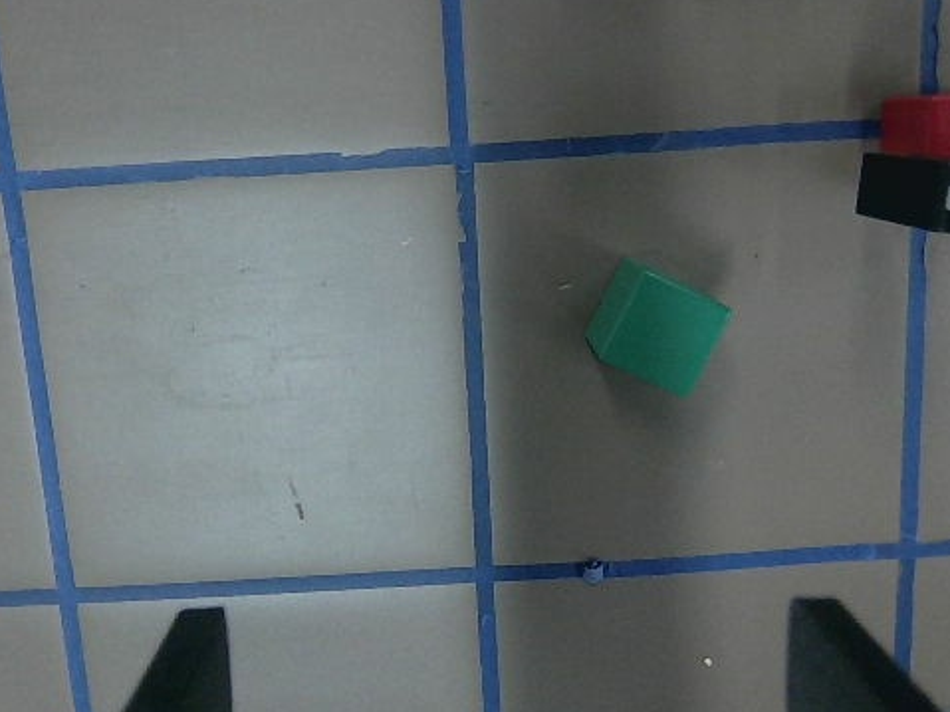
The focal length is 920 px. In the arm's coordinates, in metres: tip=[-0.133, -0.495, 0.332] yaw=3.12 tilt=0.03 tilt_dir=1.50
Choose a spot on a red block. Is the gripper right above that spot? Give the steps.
Red block: at (925, 125)
Where the gripper would land: (458, 308)
Offset right in the picture ~ 0.220 m
Offset up in the picture ~ 0.091 m
Picture right, in the arm's axes = (cos(yaw), sin(yaw)) = (cos(3.12), sin(3.12)) = (-1.000, 0.022)
Picture up, in the arm's axes = (-sin(yaw), cos(yaw)) = (-0.022, -1.000)
Move = offset right * picture right + offset up * picture up = 0.220 * (-1.000, 0.022) + 0.091 * (-0.022, -1.000) = (-0.222, -0.086) m
Target = tip + move = (-0.133, -0.495) + (-0.222, -0.086) = (-0.355, -0.581) m
Distance to move = sqrt((-0.222)**2 + (-0.086)**2) = 0.238 m
Lined up (within 0.02 m)? 0.238 >= 0.02, so no
